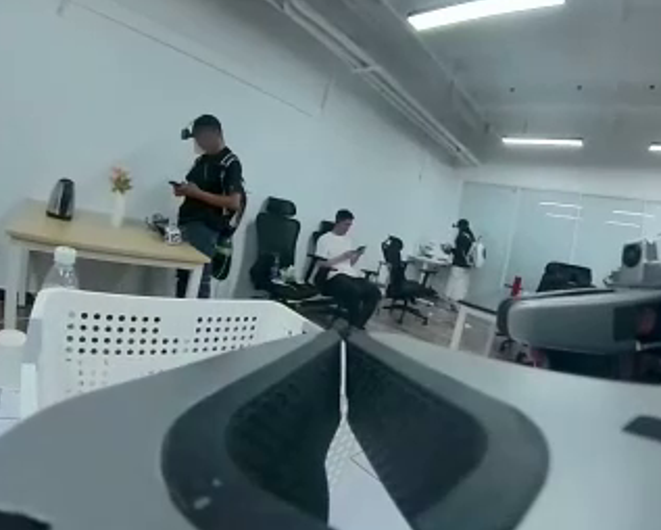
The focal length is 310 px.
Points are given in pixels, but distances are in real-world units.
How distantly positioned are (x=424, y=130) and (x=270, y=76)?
2739mm

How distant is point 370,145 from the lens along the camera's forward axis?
12.406ft

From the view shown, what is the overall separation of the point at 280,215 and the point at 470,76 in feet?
11.21

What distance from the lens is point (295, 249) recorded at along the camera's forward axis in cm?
305.9

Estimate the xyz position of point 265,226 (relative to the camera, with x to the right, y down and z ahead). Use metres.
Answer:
(-0.588, -0.338, 2.832)

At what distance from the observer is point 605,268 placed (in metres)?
3.93

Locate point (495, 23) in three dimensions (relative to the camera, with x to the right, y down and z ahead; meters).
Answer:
(1.832, -2.514, 2.511)

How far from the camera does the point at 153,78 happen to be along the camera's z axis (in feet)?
6.21

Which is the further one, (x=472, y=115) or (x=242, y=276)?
(x=472, y=115)

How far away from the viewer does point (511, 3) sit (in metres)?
1.45

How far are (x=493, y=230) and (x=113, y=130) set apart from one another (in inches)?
218.99

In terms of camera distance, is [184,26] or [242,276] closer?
[184,26]

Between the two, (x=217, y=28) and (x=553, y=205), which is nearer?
(x=217, y=28)

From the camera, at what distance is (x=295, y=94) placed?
282.1 centimetres

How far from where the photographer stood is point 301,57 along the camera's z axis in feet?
8.94

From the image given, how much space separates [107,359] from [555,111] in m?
5.95

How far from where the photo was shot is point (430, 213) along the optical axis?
542.5 cm

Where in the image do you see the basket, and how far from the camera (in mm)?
(165, 328), 422 mm
